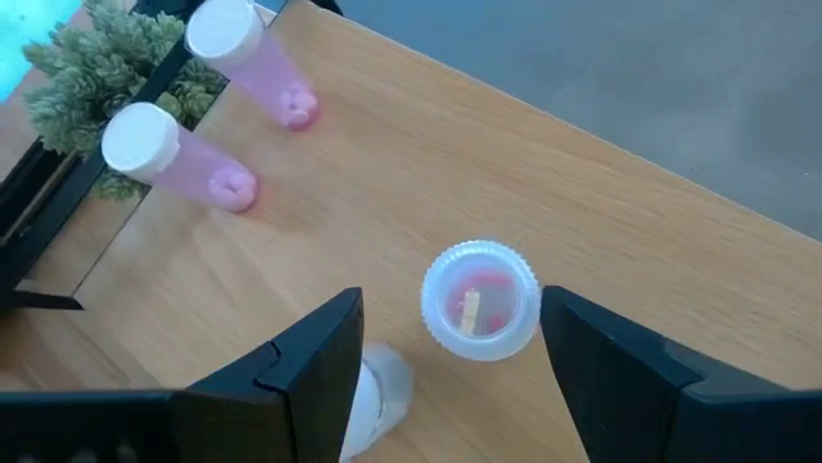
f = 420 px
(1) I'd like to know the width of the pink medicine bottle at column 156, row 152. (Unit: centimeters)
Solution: Edge to edge, the pink medicine bottle at column 156, row 152 spans 2.3 centimeters.
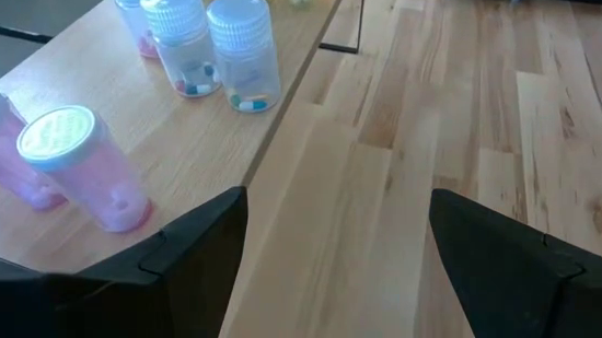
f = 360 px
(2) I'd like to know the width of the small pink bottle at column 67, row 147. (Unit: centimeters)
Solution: Edge to edge, the small pink bottle at column 67, row 147 spans 2.8 centimeters.
